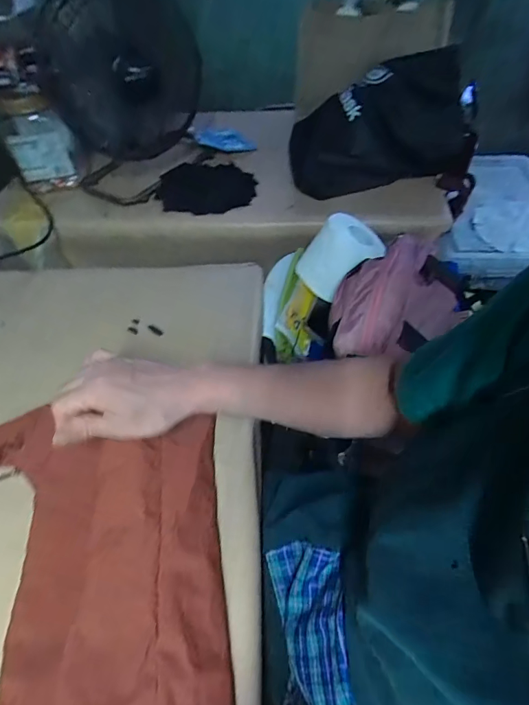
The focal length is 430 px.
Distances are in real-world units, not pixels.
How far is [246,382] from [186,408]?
0.061 metres

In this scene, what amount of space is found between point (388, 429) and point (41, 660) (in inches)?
13.65

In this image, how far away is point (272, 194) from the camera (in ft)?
2.740

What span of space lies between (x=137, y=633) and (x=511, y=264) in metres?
0.862

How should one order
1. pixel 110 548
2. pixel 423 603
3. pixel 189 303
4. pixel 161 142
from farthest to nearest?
pixel 161 142 > pixel 189 303 > pixel 110 548 > pixel 423 603

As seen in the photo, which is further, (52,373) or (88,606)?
(52,373)

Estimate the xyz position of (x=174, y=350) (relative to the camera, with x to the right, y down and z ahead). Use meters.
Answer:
(-0.123, -0.003, 0.582)

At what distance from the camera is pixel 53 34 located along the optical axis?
79.3 cm

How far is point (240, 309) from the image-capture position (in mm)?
640

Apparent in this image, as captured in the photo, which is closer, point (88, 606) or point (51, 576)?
point (88, 606)

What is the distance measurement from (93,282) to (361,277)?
1.252 feet

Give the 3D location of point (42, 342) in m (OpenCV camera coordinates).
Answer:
(-0.289, -0.013, 0.557)

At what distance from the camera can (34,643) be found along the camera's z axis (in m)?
0.331

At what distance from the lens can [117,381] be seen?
366 mm

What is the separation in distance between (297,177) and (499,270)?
429mm

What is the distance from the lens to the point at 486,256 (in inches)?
32.94

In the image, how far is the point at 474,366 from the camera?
0.932ft

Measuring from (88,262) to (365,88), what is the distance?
61.1cm

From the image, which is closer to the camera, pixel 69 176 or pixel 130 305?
pixel 130 305

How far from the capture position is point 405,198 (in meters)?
0.865

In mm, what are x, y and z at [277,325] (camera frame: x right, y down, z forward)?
(21, -41, 650)

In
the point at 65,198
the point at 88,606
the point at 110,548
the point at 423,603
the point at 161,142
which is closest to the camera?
the point at 423,603

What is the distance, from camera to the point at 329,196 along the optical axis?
0.825 metres
